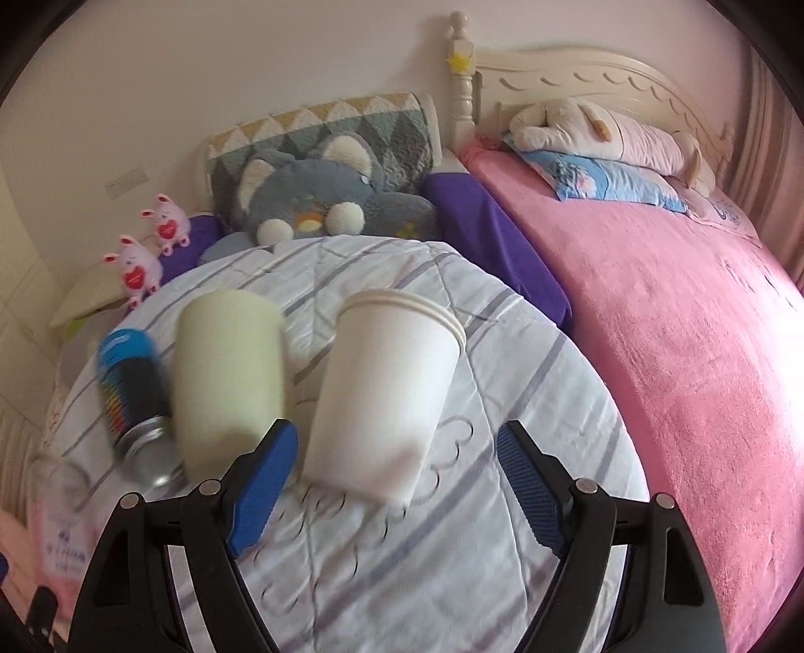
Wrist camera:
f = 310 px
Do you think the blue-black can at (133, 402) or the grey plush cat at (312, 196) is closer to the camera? blue-black can
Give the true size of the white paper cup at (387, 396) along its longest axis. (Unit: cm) 9.5
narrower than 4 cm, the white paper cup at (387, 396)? No.
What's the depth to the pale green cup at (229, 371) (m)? 0.137
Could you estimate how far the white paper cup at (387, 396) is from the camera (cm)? 12.9
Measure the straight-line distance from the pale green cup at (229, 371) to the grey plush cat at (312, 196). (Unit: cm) 66.0
